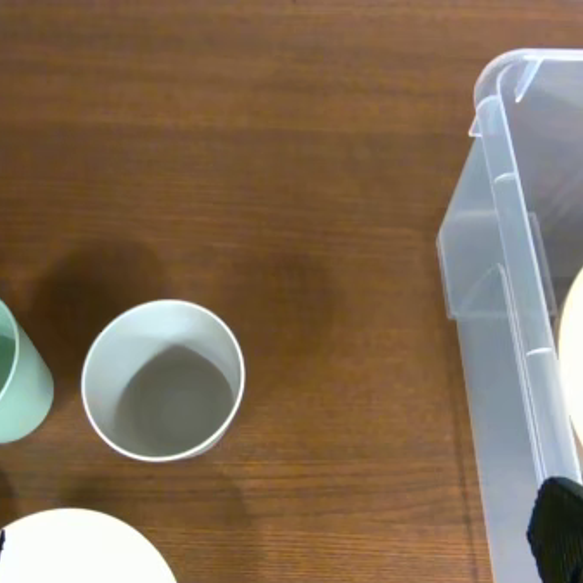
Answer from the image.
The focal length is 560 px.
Operator: If someone accidentally deleted half the image and the white cup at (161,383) survived, which half went, right or left?
Robot: right
Operator: To approach the white cup from its side facing away from the gripper, should you come in from the right or left, in the camera's view?
Robot: left
